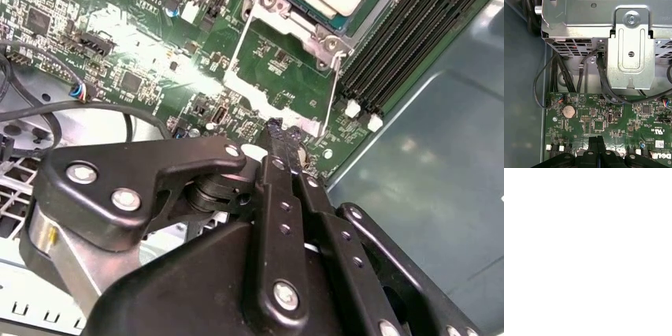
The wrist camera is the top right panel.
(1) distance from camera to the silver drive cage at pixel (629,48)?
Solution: 14.3 centimeters
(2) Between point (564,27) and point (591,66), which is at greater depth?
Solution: Point (591,66)
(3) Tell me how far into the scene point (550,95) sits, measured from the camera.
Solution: 23.0 centimeters
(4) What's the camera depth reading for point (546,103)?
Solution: 22.2 centimeters
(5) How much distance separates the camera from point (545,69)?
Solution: 22.5 centimeters
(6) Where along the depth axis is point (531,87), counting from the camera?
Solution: 18.4 centimeters
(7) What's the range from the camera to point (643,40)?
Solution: 14.2 centimeters
